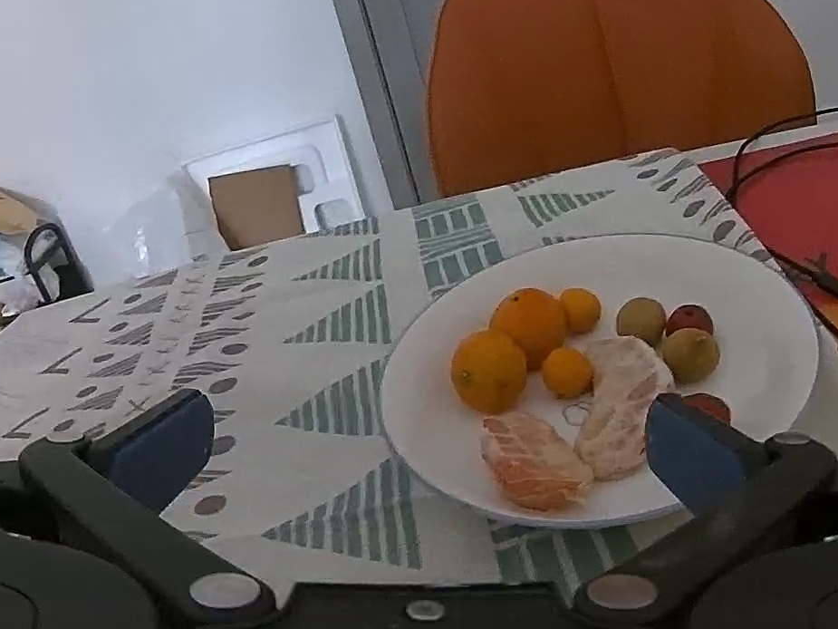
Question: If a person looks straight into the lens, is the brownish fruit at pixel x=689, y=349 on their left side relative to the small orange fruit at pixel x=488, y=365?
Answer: Yes

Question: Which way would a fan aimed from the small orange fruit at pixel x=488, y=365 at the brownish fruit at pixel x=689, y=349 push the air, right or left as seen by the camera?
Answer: Right

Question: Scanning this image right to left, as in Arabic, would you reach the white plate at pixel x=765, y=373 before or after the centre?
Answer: Before

